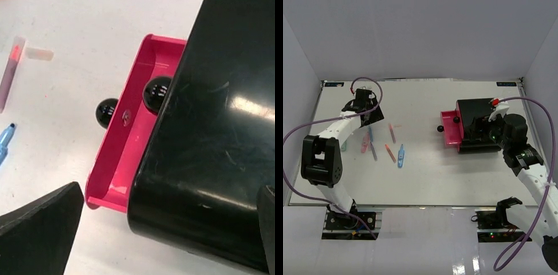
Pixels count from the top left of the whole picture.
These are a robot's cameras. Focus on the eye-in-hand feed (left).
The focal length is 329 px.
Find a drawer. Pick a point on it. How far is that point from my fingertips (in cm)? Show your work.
Where the fingertips would meet: at (168, 192), depth ≈ 14.9 cm
Drawer: at (128, 139), depth ≈ 31.3 cm
Forward = object depth - fingertip depth = 31.3 - 14.9 = 16.4 cm
Right of the fingertips ≈ -4.5 cm
Down from the fingertips ≈ -3.3 cm
Total distance = √(forward² + right² + down²) = √(16.4² + (-4.5)² + (-3.3)²) = 17.3 cm
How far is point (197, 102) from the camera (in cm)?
19.9
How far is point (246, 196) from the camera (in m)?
0.18
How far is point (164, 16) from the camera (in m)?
0.46
